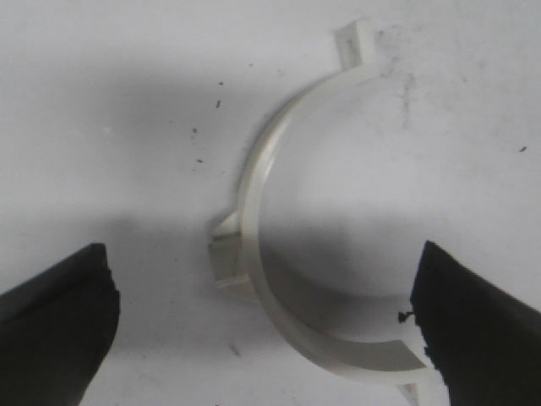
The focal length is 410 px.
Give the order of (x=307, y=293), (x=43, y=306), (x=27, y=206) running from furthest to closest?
(x=307, y=293), (x=27, y=206), (x=43, y=306)

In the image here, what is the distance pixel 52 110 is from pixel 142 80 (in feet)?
0.106

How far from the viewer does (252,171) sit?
0.150 metres

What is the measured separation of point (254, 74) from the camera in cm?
15.8

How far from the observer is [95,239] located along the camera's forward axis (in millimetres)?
153

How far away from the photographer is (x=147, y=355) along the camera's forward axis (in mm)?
160

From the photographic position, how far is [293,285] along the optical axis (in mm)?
167

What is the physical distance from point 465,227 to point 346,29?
0.097 m

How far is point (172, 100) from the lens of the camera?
153 millimetres

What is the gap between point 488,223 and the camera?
18.1 cm

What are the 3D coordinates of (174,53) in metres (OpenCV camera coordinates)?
(-0.035, -0.048, 0.152)

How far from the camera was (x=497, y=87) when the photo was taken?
6.93 inches

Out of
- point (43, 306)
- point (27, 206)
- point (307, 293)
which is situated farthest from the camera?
point (307, 293)

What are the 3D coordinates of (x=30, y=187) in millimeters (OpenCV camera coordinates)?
(-85, 1, 148)

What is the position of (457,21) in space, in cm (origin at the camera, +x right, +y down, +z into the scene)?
(7.6, -6.6, 17.0)

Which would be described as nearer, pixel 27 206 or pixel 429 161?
pixel 27 206

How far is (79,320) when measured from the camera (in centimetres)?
9.3

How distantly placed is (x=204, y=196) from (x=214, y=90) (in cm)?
4.0

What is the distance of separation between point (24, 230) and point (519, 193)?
0.653 ft

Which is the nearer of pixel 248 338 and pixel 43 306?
pixel 43 306

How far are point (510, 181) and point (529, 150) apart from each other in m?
0.016
